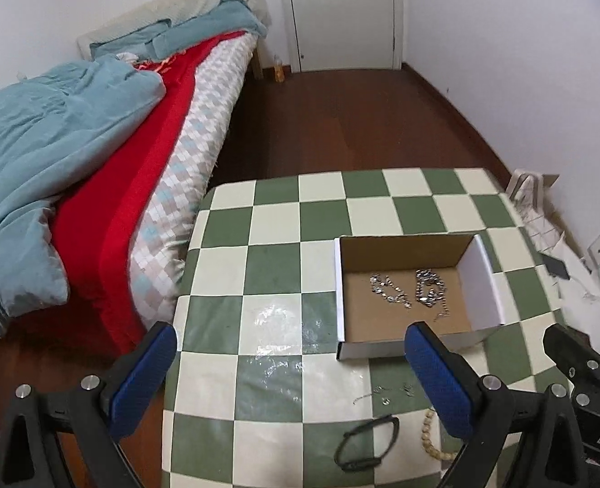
Is the spot at pixel <361, 349> nearer to the camera than the spot at pixel <171, 17>, or the other way round?
=> spot at pixel <361, 349>
Is the spot at pixel <380, 158> nearer to the camera than the spot at pixel <527, 255>, or the other way round?
=> spot at pixel <527, 255>
Is the spot at pixel <179, 122> nearer to the camera than the spot at pixel <200, 329>, or the other way round?
=> spot at pixel <200, 329>
Range to the spot at pixel <275, 369>, in mm? Number only.
=> 296
Next, the distance between the spot at pixel <380, 158> and the spot at pixel <361, 349>. Measure in mm. Number only.
=> 1124
